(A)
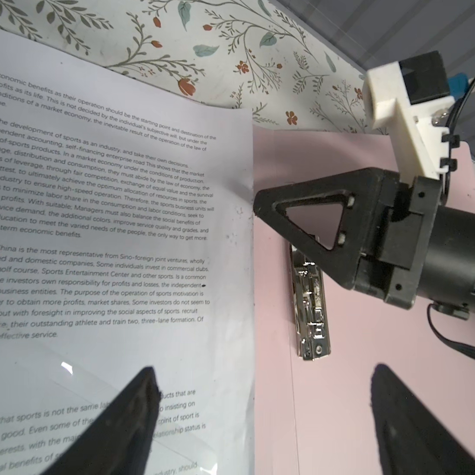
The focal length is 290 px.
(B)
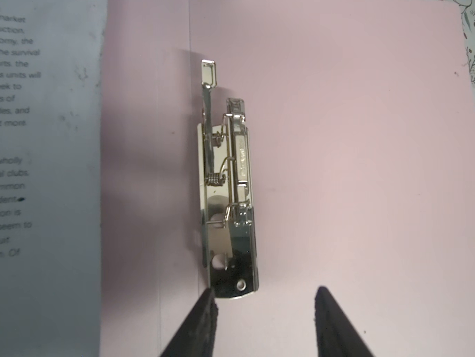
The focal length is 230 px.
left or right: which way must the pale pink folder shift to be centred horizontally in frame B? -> left
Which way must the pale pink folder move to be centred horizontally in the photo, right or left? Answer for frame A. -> left
